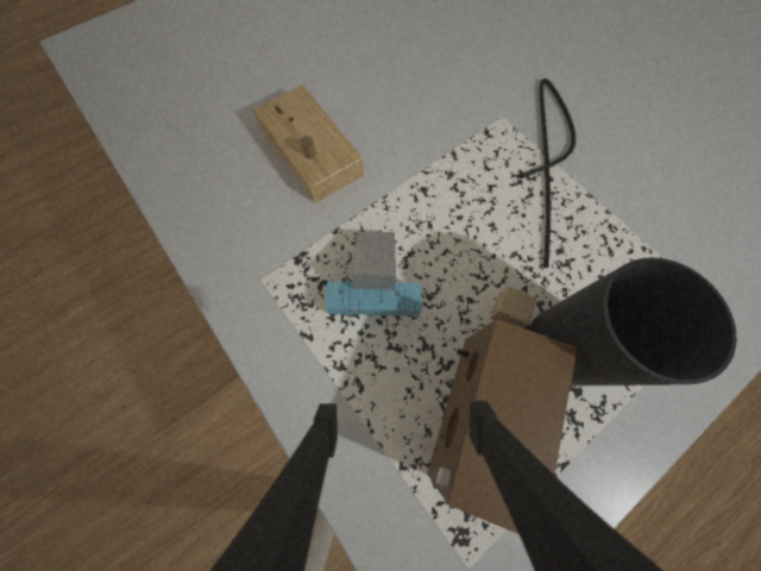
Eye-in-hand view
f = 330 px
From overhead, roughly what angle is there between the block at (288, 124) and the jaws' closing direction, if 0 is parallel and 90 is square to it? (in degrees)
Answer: 56
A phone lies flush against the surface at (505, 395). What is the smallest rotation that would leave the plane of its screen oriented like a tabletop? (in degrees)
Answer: 0
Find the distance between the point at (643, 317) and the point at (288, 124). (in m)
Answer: 0.47
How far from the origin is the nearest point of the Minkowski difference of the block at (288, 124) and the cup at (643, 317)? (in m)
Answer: 0.29
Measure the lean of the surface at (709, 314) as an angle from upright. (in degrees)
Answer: 1
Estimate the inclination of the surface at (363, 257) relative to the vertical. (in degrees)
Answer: 64
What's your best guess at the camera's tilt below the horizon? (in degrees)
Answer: 71
